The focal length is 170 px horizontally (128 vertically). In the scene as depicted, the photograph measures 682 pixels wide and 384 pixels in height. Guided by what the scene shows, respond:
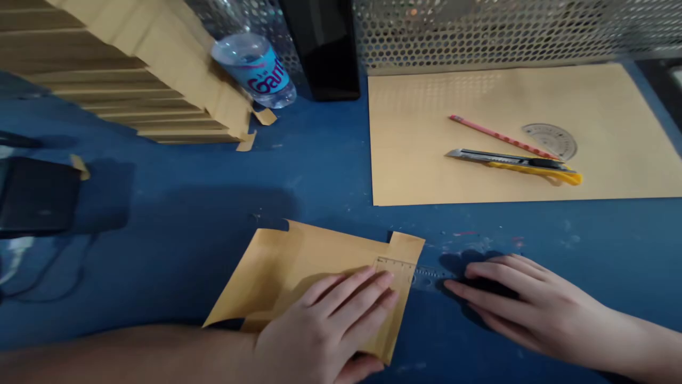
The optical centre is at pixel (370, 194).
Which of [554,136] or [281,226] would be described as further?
[554,136]

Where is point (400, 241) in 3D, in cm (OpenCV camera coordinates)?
(3.7, 7.8, 21.3)

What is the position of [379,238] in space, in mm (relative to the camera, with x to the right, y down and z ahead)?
(12, 76, 220)

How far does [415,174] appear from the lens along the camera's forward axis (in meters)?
0.241

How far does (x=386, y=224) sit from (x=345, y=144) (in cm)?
16.9

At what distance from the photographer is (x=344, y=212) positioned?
0.231m

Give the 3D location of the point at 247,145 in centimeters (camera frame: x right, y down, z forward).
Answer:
(-19.3, -10.1, 26.6)

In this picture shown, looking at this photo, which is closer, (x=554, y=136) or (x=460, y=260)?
(x=460, y=260)

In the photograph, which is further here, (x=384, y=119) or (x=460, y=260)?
(x=384, y=119)

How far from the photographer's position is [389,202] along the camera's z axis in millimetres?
230

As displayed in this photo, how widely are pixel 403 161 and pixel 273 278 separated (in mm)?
264

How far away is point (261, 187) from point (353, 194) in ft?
0.453

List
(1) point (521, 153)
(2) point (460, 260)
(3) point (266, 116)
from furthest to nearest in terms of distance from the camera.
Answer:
(3) point (266, 116), (1) point (521, 153), (2) point (460, 260)

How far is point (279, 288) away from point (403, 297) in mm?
151

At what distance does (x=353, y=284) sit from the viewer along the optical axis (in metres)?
0.185

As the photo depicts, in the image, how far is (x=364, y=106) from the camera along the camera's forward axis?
0.931ft

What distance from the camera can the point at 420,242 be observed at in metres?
0.207

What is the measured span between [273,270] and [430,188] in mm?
247

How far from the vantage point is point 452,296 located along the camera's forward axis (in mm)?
197

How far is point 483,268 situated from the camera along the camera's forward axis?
0.173 m

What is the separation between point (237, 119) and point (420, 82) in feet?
1.002

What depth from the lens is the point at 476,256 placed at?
210 millimetres

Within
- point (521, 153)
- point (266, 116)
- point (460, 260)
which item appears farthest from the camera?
point (266, 116)
